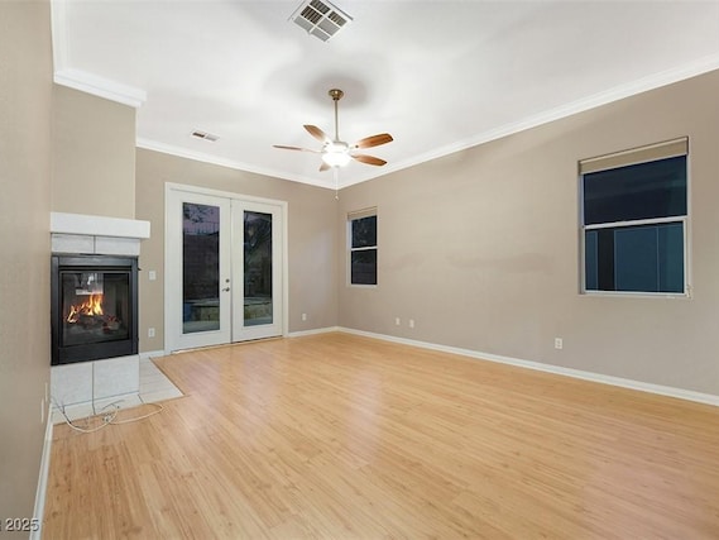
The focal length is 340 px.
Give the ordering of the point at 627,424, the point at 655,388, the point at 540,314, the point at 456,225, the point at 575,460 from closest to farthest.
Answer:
the point at 575,460
the point at 627,424
the point at 655,388
the point at 540,314
the point at 456,225

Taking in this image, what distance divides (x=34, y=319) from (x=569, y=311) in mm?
4506

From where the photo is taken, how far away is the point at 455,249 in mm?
4928

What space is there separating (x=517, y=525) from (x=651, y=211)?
3.34 meters

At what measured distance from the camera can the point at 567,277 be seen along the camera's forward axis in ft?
12.4

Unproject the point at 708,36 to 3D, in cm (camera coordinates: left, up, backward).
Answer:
(-279, 187, -262)

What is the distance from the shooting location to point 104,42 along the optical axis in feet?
9.38

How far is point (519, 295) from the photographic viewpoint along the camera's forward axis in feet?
13.8

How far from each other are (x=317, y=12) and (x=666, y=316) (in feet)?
13.1

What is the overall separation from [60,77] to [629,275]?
19.1ft

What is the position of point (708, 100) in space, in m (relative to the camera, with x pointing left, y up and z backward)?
(-3.11, 1.51, -2.93)

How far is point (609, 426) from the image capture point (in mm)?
2534

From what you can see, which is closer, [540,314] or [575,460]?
[575,460]

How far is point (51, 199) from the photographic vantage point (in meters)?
2.99

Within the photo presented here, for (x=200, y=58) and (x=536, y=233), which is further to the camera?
(x=536, y=233)

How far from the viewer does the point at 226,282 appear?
567cm

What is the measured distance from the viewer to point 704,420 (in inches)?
102

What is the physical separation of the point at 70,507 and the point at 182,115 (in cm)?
387

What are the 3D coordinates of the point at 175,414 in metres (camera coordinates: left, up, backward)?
(1.54, -1.21, -2.91)

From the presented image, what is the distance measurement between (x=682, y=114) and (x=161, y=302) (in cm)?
645

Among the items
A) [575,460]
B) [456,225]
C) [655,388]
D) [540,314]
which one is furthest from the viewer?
[456,225]

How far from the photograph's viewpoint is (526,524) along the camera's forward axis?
5.16ft

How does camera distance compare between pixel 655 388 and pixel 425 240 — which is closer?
pixel 655 388
